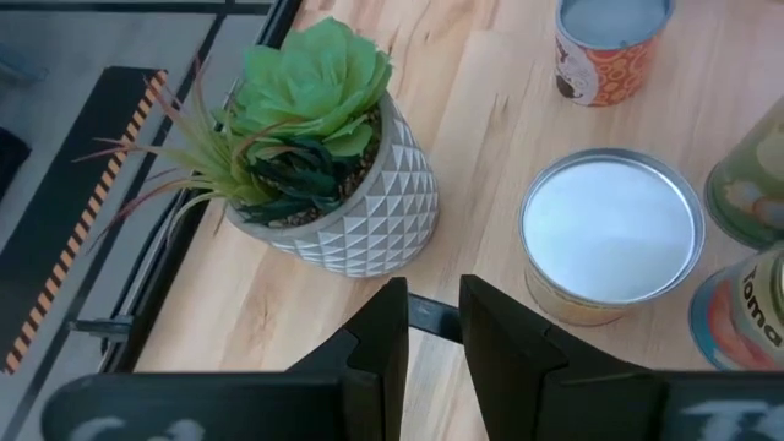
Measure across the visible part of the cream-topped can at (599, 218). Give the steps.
Physical size: about 6.9 cm
Edges: (567, 157), (643, 302)
Apparent size = sqrt((643 - 567)^2 + (302 - 157)^2) = 164 px
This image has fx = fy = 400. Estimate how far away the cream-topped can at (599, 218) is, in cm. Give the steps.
Depth = focal length * physical size / apparent size = 400 * 6.9 / 164 = 16.8 cm
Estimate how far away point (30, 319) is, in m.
1.720
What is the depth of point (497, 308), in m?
0.083
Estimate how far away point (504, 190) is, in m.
0.330
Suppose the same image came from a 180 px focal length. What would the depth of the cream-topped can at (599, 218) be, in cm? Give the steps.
Depth = focal length * physical size / apparent size = 180 * 6.9 / 164 = 7.6 cm
